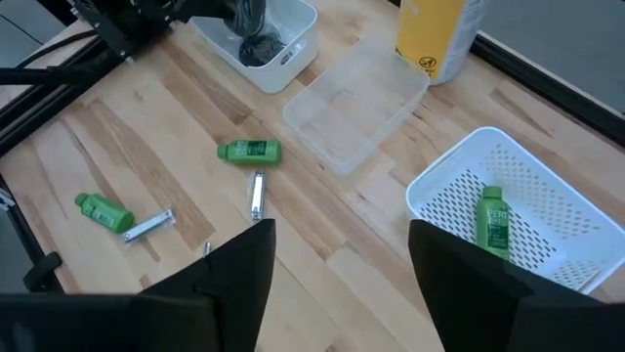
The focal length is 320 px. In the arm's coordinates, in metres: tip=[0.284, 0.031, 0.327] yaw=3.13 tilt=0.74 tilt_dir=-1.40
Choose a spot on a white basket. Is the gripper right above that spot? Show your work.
White basket: pixel (567, 240)
Going straight down, the gripper lands at: (361, 282)
Error right in the image ≈ 0.256 m
Error up in the image ≈ 0.048 m
Image right, in the arm's axes = (cos(yaw), sin(yaw)) = (cos(3.13), sin(3.13)) = (-1.000, 0.012)
Image up, in the arm's axes = (-sin(yaw), cos(yaw)) = (-0.012, -1.000)
Move = error right · image right + error up · image up = 0.256 · (-1.000, 0.012) + 0.048 · (-0.012, -1.000) = (-0.257, -0.045) m
Goal = tip + move = (0.284, 0.031) + (-0.257, -0.045) = (0.027, -0.014) m
Distance to move = √((-0.257)² + (-0.045)²) = 0.261 m
Lined up (within 0.02 m)? 0.261 ≥ 0.02, so no
